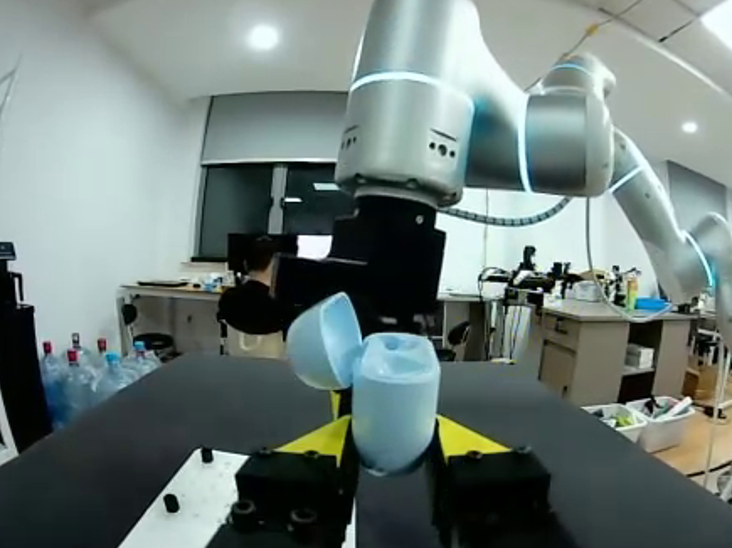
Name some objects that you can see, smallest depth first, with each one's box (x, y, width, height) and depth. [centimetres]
plastic water bottle: [94, 351, 44, 52]; 122.1 cm
white storage bin: [628, 397, 67, 55]; 125.2 cm
plastic water bottle: [125, 341, 35, 36]; 142.7 cm
white storage bin: [584, 403, 64, 39]; 148.1 cm

